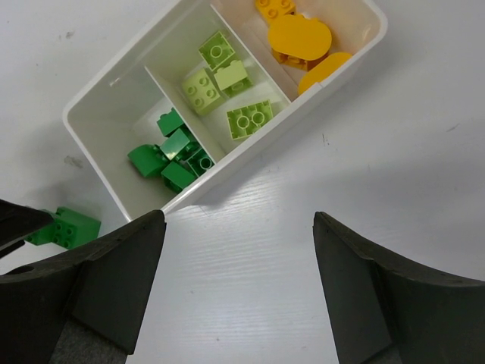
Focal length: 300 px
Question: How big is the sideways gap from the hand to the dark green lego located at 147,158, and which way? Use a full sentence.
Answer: The left/right displacement of the dark green lego located at 147,158 relative to the tool tip is 10.3 centimetres to the left.

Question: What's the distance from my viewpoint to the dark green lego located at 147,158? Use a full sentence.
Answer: Looking through the camera, the dark green lego located at 147,158 is about 31.4 centimetres away.

